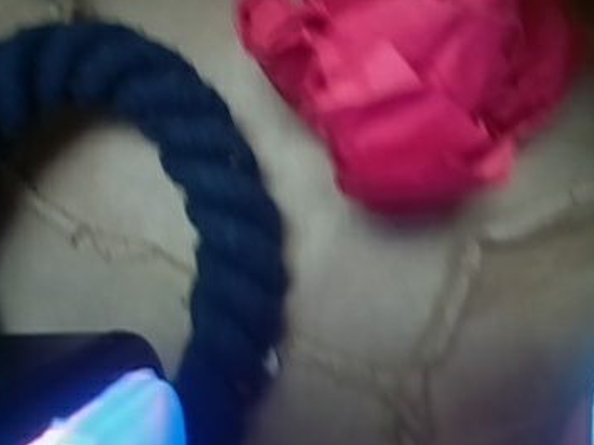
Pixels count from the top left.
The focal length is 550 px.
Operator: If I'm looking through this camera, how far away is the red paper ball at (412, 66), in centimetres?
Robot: 7.2 cm.
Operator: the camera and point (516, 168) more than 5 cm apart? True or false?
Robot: True.
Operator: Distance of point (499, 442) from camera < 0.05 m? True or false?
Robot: False.
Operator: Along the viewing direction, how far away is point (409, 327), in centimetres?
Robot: 11.8 cm.
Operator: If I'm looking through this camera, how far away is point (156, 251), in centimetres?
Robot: 12.3 cm.
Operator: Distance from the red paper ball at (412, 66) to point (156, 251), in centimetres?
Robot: 7.4 cm.
